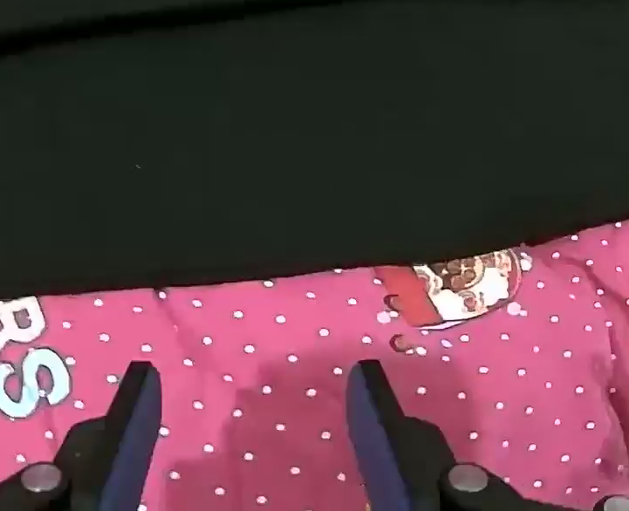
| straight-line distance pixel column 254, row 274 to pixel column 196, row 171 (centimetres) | 6.1 |
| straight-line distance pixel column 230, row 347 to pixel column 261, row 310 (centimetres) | 2.3 |
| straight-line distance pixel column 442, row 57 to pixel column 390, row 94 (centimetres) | 4.9 |
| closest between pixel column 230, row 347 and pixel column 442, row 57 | pixel column 230, row 347 |
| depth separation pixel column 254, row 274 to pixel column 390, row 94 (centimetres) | 3.9 |
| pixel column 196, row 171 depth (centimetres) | 26.6 |
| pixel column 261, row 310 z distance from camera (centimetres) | 24.9 |
